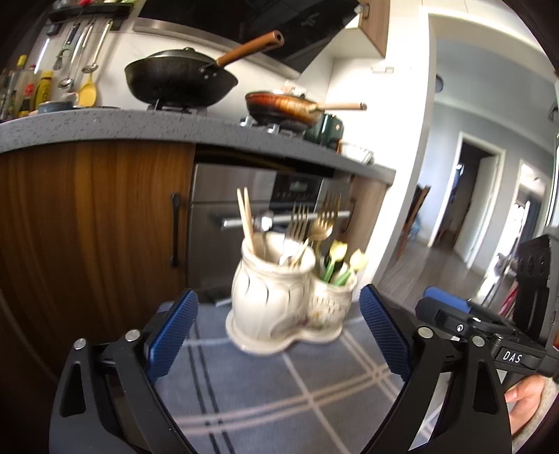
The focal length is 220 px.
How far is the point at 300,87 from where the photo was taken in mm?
1087

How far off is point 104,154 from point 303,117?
65.3 cm

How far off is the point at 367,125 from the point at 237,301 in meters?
1.24

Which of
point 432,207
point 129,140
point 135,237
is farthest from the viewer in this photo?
point 432,207

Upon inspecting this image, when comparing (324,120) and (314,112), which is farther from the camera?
(324,120)

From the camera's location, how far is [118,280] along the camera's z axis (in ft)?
1.06

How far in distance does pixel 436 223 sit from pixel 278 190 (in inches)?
136.28

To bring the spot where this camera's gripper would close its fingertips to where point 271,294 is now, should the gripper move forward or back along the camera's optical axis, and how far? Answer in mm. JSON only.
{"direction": "forward", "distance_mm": 87}

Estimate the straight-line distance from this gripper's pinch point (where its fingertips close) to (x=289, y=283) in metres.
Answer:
0.09

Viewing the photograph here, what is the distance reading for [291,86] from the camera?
0.74 meters

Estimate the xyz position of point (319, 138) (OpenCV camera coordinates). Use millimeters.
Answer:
(227, -523, 1122)

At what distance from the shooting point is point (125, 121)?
21.6 centimetres

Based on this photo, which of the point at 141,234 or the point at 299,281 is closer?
the point at 299,281

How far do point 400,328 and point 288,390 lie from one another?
0.22m

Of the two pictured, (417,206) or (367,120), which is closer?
(367,120)

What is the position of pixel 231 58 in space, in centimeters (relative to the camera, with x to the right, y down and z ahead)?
(-10.3, -36.8, 34.2)

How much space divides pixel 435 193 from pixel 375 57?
107.75 inches

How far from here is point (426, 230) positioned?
2.99 metres

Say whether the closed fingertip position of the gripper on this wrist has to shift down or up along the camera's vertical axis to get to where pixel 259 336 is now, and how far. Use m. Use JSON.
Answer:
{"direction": "down", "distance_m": 0.099}

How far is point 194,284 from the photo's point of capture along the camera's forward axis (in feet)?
1.52

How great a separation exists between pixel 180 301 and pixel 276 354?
0.769 feet

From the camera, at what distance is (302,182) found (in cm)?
57.6

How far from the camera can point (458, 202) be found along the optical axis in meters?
3.41

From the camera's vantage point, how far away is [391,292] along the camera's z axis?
1482 millimetres

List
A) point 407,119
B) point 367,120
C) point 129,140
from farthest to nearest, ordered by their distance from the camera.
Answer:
point 367,120 → point 407,119 → point 129,140

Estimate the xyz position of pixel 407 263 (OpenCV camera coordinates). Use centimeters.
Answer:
(145.8, 36.7, 211.7)

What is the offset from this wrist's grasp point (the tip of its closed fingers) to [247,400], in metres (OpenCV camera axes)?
(-0.038, 0.166, 0.064)
